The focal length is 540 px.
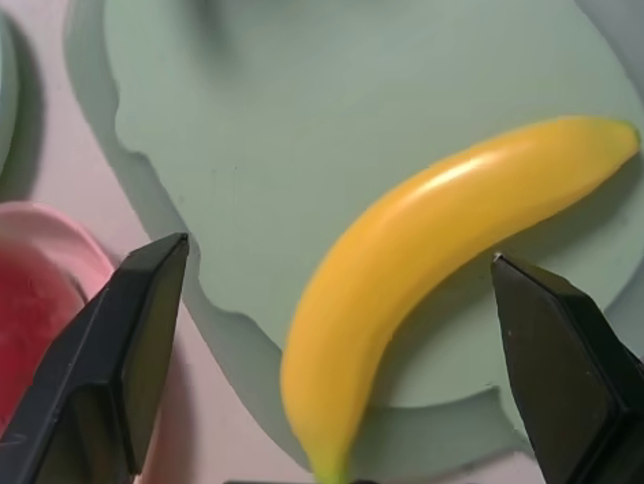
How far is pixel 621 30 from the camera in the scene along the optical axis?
17.7 centimetres

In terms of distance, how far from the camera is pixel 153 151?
26.7cm

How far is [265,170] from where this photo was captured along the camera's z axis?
235mm

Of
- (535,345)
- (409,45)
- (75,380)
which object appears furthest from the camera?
(409,45)

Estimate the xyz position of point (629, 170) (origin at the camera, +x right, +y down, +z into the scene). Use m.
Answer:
(0.095, -0.022, 0.171)

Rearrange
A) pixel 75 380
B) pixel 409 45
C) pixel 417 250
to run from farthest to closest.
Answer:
pixel 409 45 > pixel 417 250 > pixel 75 380

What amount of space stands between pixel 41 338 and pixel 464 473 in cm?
17.4

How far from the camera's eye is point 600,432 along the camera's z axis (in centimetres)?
8.3

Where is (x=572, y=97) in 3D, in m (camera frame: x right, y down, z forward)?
(0.083, -0.048, 0.182)

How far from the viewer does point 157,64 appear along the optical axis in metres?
0.27

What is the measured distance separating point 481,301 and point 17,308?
0.18m

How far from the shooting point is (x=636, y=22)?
175 mm

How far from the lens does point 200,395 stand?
233 millimetres

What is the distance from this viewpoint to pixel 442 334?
19.1 cm

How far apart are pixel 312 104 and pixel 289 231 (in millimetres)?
54

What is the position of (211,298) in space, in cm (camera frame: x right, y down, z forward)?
(-4.9, 2.5, 23.8)

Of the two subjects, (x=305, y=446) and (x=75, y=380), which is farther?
(x=305, y=446)

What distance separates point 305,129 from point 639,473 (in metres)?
0.17

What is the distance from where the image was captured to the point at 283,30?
9.32 inches

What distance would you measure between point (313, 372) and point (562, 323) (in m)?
0.09

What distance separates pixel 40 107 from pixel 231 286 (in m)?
0.17

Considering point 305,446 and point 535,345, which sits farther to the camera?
point 305,446

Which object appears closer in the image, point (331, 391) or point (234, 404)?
point (331, 391)
